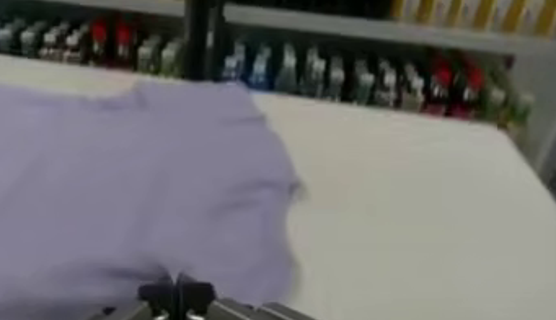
Q: camera to the surface at <144, 133> distance pls
Roughly is fine. Don't use digits.
A: Six hundred millimetres.
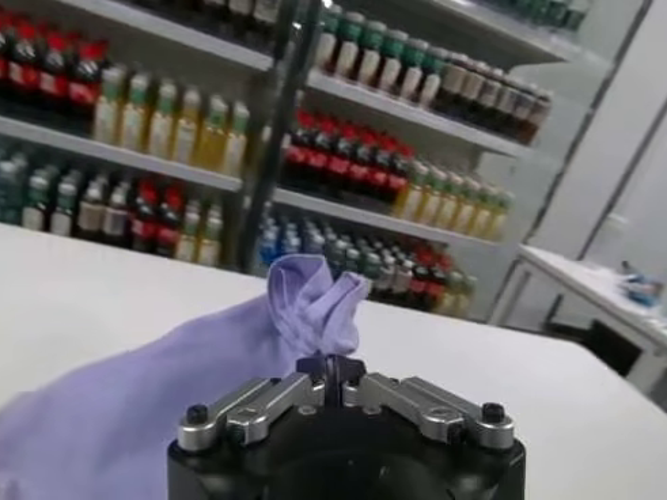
Q: camera to the surface at <376, 98> distance pls
Roughly is fine. Don't use digits.
A: One thousand three hundred seventy-eight millimetres.
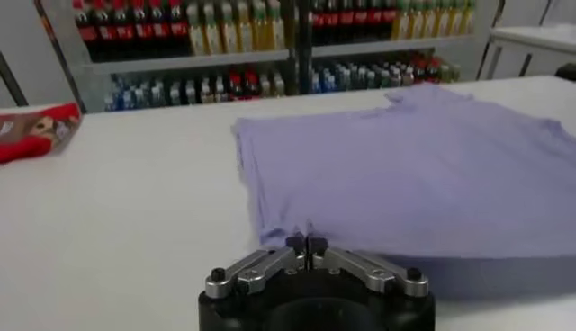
Q: camera to the surface at <84, 32> distance pls
Roughly is fine. Don't use digits.
A: One thousand two hundred three millimetres.
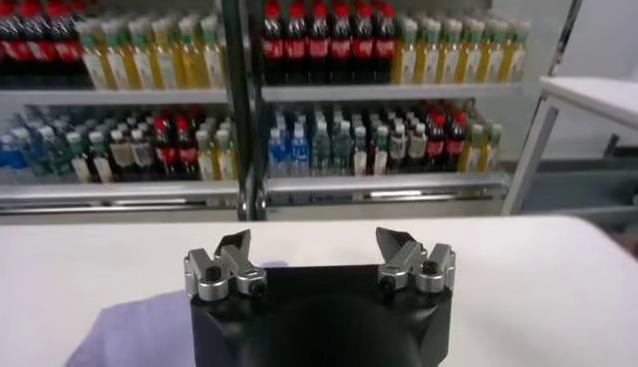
Q: camera to the surface at <232, 100> distance pls
Roughly is fine. Don't use digits.
A: Nine hundred eighty-eight millimetres.
